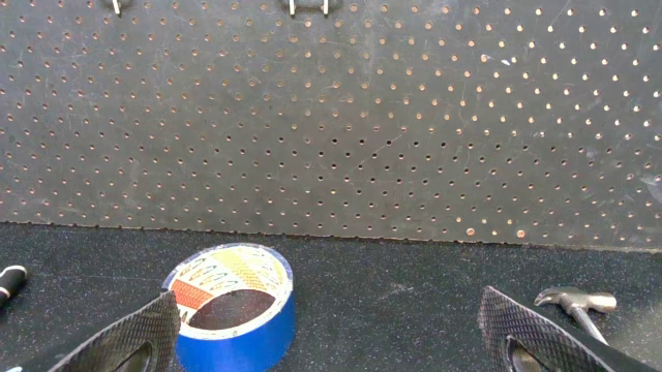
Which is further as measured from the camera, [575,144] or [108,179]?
[108,179]

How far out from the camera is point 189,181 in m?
0.35

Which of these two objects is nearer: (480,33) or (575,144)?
(480,33)

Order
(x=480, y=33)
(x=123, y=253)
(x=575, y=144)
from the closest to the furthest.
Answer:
(x=480, y=33), (x=575, y=144), (x=123, y=253)

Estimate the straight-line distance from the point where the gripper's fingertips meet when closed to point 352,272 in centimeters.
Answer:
22.5

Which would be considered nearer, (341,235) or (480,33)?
(480,33)

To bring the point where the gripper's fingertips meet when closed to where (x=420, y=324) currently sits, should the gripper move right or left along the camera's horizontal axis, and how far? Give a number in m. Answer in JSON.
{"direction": "right", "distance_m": 0.072}

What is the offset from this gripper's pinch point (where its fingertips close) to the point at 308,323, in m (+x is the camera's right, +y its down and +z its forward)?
(-0.017, 0.077, 0.169)

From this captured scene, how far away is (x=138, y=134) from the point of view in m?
0.34

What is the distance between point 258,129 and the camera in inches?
12.85

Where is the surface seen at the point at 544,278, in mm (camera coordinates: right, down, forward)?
(200, 83, 313)

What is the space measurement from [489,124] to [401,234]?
13.6 cm

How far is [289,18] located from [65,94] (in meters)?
0.23

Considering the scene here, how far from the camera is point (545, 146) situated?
0.32 meters

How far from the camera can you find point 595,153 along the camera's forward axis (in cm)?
31.7

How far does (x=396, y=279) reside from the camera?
31.1cm

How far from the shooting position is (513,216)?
0.34 metres

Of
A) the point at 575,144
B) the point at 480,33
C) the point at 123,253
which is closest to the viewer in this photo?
the point at 480,33

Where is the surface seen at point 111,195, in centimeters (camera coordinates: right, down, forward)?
(-23.3, 0.7, 35.9)

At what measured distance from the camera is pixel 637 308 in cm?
28.4

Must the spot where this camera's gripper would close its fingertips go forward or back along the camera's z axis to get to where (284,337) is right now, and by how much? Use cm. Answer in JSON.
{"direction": "forward", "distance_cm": 14.1}

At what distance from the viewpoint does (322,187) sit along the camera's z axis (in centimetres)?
34.3

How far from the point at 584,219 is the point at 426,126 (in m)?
0.19

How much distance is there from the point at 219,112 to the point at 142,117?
78mm

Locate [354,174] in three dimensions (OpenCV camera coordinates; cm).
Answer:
(2.5, -1.5, 33.6)

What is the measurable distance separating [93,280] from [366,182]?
269mm

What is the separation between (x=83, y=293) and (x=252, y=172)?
0.18 meters
